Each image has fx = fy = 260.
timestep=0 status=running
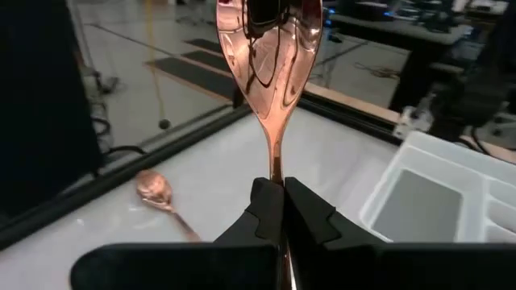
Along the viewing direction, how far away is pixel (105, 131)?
186.3cm

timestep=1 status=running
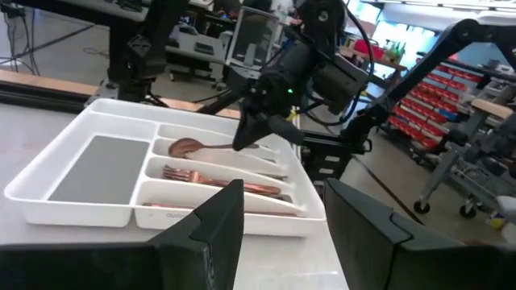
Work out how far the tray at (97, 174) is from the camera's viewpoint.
39.2cm

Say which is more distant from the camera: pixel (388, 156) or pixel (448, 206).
Pixel (388, 156)

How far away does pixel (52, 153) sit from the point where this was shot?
34.8cm

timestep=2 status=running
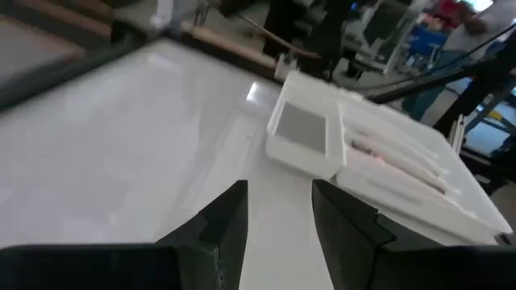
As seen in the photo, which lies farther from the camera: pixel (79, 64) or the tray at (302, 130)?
The tray at (302, 130)

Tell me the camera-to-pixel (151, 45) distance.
56.8cm

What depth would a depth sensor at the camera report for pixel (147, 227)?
25.5cm

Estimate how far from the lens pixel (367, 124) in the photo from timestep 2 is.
55.0cm

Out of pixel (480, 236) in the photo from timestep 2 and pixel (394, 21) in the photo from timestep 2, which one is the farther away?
Pixel (394, 21) in the photo from timestep 2

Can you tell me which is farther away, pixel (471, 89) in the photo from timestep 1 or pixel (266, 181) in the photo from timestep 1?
Pixel (471, 89) in the photo from timestep 1

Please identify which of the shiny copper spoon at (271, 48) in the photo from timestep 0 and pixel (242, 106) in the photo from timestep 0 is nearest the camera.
The shiny copper spoon at (271, 48) in the photo from timestep 0

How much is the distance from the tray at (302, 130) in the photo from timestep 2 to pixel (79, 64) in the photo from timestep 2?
38.7cm

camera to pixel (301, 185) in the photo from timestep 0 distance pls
10.0cm

